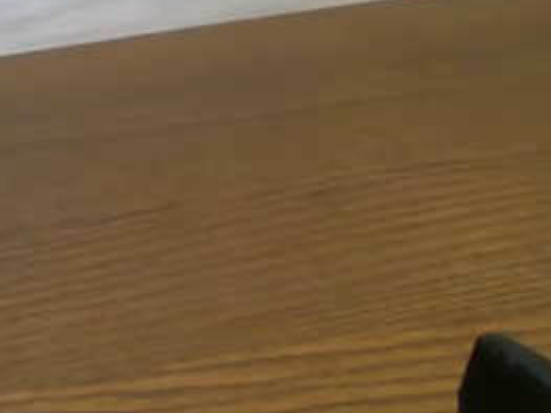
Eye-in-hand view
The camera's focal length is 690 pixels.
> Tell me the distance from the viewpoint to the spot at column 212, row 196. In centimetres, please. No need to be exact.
approx. 43 cm
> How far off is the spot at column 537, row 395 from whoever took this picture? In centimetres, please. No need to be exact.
approx. 9 cm
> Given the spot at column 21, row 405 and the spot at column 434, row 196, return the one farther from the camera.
the spot at column 434, row 196
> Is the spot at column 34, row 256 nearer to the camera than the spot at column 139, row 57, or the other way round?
the spot at column 34, row 256
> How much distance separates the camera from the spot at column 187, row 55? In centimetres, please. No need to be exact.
approx. 59 cm
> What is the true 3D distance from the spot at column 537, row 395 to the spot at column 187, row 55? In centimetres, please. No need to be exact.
approx. 53 cm
